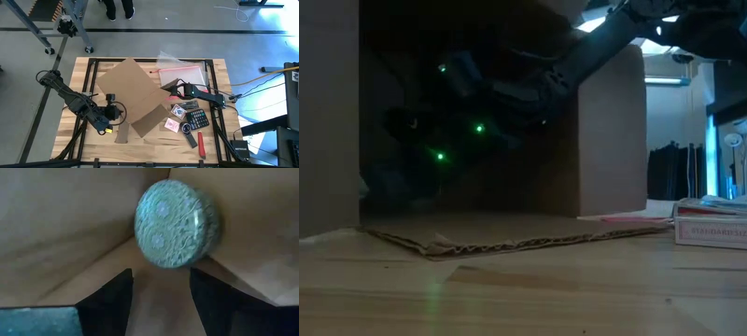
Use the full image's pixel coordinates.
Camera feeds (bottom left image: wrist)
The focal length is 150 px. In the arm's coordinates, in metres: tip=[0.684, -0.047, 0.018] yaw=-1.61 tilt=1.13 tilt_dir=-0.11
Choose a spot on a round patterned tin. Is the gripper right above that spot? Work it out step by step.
Round patterned tin: at (175, 224)
Spot straight below the gripper: (159, 289)
Error right in the picture ≈ 0.003 m
Error up in the picture ≈ 0.027 m
Picture right, in the arm's axes = (cos(yaw), sin(yaw)) = (cos(-1.61), sin(-1.61)) = (-0.039, -0.999)
Picture up, in the arm's axes = (-sin(yaw), cos(yaw)) = (0.999, -0.039)
Move = error right × picture right + error up × picture up = 0.003 × (-0.039, -0.999) + 0.027 × (0.999, -0.039) = (0.027, -0.004) m
New position = tip + move = (0.684, -0.047) + (0.027, -0.004) = (0.711, -0.051) m
Distance to move = √(0.027² + (-0.004)²) = 0.027 m
Lined up (within 0.02 m)? 0.027 ≥ 0.02, so no
